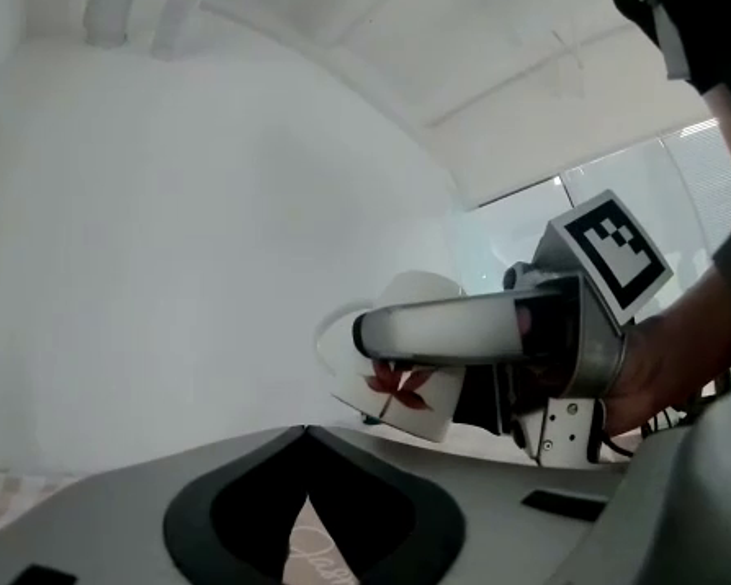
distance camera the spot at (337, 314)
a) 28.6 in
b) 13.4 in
a

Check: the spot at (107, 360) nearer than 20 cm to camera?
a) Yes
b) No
b

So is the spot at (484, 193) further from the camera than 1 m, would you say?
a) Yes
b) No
a

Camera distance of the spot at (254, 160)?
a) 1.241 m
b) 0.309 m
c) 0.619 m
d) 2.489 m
c

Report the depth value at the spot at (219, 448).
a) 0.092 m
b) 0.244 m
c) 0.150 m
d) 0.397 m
d

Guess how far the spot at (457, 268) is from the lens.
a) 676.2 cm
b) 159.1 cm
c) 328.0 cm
b

